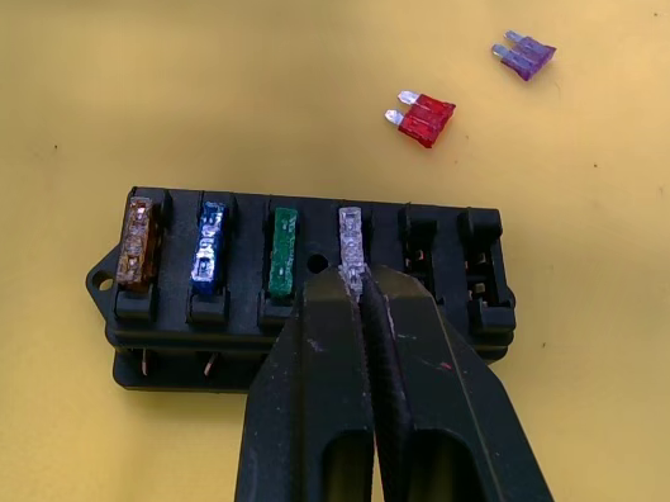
Of the two, the fuse box @ 318,233 and the surface at 465,140, the one nearest the camera is the fuse box @ 318,233.
The distance from the camera to the grey fuse @ 348,242 comes out to 4.3 in.
Measured point to point, the grey fuse @ 348,242 and the fuse box @ 318,233 are 0.5 in apart.
The depth of the surface at 199,340 is 4.2 in.
From the viewpoint of this photo, the surface at 362,393 is 2.5 in away.
The range from the camera to the surface at 93,186 is 5.1 in.
The camera depth at the surface at 261,426 is 2.4 in.
The 3D distance between the surface at 199,340 and the surface at 362,393 comes to 2.2 in.
